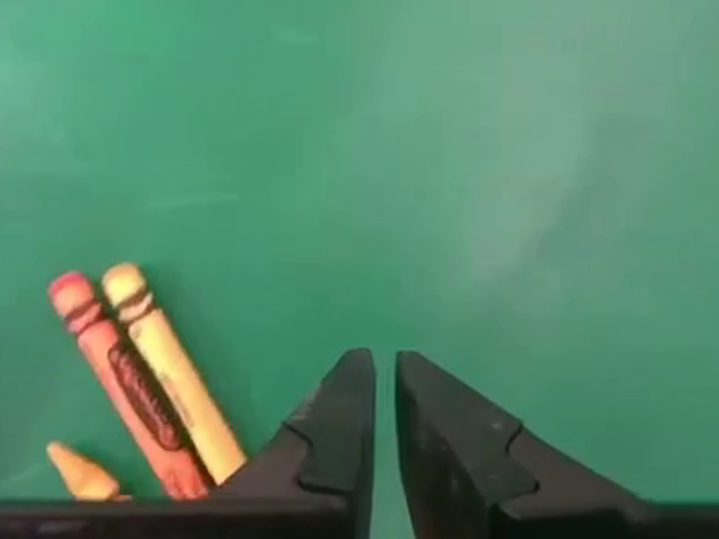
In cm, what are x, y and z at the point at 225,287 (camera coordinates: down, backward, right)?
(0.4, -14.3, -3.3)

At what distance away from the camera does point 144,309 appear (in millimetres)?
137

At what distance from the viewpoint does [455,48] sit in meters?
0.146

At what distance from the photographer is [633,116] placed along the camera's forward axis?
146 millimetres

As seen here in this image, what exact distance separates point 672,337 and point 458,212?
0.190 ft

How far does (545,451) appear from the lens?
0.069 metres

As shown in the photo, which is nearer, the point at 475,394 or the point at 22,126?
the point at 475,394

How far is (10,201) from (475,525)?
13.6 centimetres

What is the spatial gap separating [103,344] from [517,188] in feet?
0.343

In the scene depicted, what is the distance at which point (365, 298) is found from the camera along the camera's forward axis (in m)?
0.143

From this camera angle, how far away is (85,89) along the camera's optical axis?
146 mm

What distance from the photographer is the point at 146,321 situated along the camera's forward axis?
0.137 metres

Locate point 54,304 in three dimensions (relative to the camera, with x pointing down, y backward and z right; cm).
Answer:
(0.8, -14.0, -7.4)

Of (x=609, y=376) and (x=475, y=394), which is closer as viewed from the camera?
(x=475, y=394)

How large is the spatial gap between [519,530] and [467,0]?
130mm

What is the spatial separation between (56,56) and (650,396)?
0.548 feet

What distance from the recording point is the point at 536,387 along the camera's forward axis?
0.466ft

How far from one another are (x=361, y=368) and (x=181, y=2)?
0.107 meters

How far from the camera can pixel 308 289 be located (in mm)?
143

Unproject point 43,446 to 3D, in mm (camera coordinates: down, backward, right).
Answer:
(43, -141, -77)
